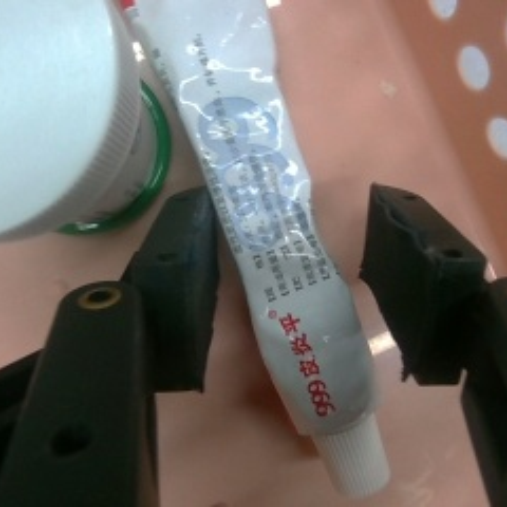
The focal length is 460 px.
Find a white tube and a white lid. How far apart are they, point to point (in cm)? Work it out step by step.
White tube: pixel (208, 41), depth ≈ 9.1 cm
White lid: pixel (351, 448), depth ≈ 9.6 cm
Gap across the image ≈ 8.8 cm
Depth gap = 9.6 - 9.1 = 0.5 cm
Distance = √(gap across the image² + depth gap²) = √(8.8² + 0.5²) = 8.8 cm
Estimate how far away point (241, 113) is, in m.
0.09
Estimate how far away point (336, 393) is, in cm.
9.2
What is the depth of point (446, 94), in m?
0.10
